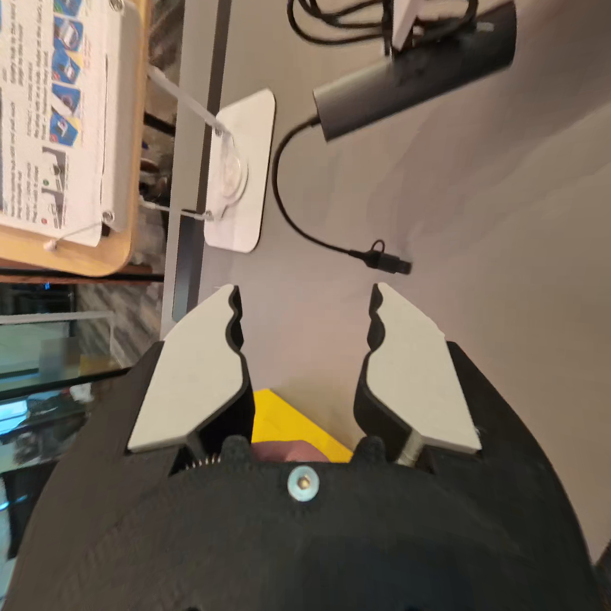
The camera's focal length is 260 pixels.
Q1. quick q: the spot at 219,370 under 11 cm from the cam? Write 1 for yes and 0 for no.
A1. 1

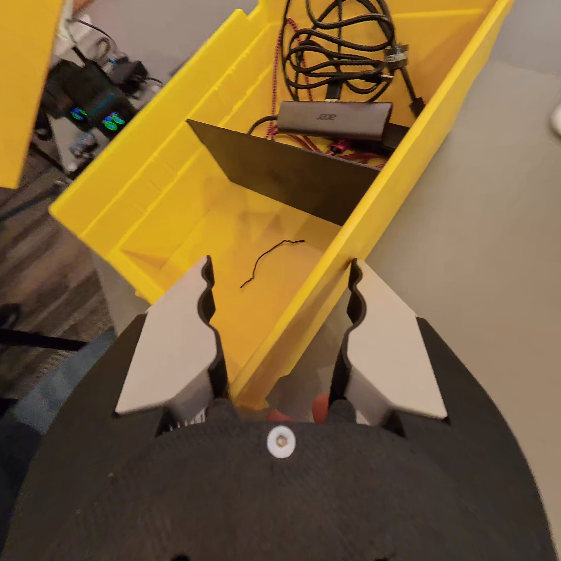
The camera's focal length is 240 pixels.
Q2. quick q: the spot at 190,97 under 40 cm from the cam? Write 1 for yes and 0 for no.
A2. 1

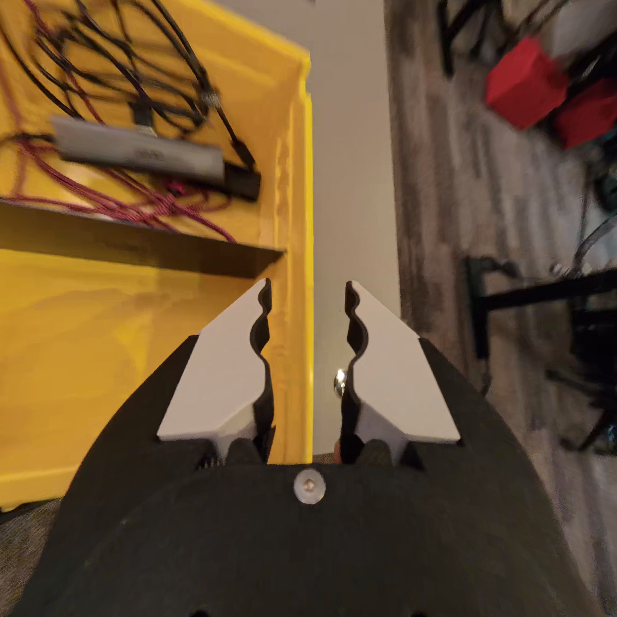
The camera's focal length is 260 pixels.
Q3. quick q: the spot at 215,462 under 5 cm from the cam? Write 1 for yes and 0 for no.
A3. 0

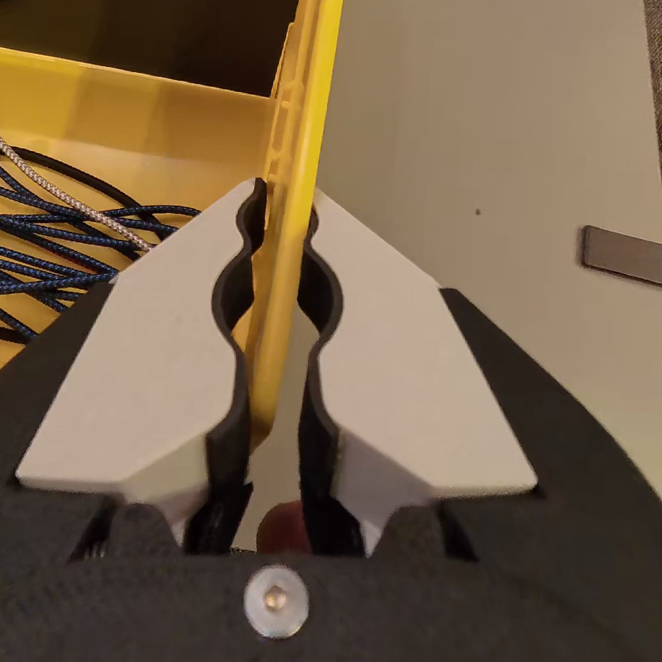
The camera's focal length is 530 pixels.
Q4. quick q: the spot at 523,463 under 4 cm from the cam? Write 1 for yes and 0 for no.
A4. 0

